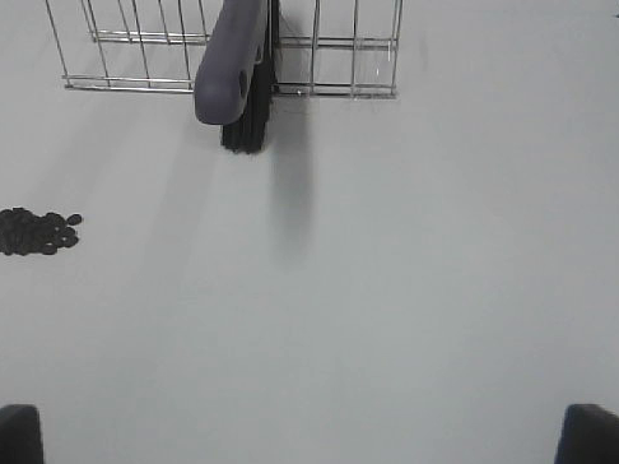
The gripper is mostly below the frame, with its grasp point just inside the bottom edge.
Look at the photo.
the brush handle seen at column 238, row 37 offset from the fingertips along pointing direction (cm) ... 30.6
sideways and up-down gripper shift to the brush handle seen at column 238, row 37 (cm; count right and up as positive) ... (-3.0, 7.3)
